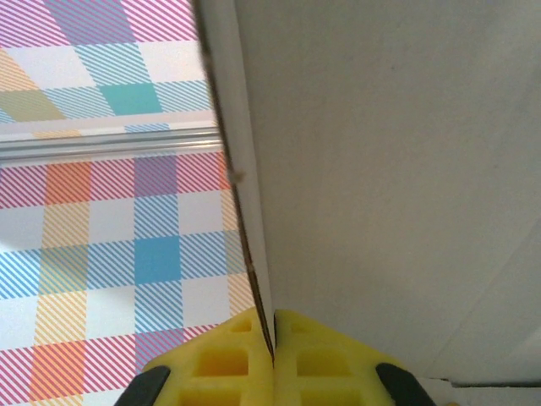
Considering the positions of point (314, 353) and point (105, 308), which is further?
point (105, 308)

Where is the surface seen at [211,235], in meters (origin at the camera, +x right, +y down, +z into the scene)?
(-0.110, 0.063, 0.665)

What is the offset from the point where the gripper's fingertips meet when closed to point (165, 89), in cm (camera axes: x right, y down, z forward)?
(-17.6, -23.3, 47.6)

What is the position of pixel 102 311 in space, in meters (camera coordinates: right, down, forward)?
(-0.302, 0.198, 0.608)

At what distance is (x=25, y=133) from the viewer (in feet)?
2.094

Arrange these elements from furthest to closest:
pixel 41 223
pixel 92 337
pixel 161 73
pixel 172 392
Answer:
pixel 41 223
pixel 92 337
pixel 161 73
pixel 172 392

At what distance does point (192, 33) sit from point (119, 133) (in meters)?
0.308

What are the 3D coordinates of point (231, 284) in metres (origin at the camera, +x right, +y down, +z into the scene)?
(-0.068, 0.155, 0.639)

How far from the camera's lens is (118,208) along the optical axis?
0.666 metres

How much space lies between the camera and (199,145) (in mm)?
712

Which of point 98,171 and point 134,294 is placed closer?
point 134,294

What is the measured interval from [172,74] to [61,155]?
325 mm

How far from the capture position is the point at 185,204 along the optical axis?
2.228 feet

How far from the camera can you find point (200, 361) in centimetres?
6.8

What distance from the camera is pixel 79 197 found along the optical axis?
667 mm

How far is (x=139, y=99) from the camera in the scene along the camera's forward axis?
1.920 ft

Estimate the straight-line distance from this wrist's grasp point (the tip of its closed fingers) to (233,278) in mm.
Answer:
564

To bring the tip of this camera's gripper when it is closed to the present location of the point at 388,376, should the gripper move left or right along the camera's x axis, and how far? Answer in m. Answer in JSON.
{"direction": "right", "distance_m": 0.020}

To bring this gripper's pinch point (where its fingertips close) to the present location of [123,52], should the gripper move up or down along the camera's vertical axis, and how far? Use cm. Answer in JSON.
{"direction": "up", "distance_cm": 25.6}

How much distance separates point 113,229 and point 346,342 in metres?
0.664

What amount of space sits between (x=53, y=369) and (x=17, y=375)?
58 mm

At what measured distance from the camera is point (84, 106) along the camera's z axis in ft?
1.918

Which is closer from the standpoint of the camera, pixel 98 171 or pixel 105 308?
pixel 105 308

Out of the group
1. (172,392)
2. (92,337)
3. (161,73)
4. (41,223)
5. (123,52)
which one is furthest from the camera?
(41,223)

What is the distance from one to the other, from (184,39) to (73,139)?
0.356 meters

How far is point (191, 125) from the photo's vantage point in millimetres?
686

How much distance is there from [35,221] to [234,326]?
2.371 ft
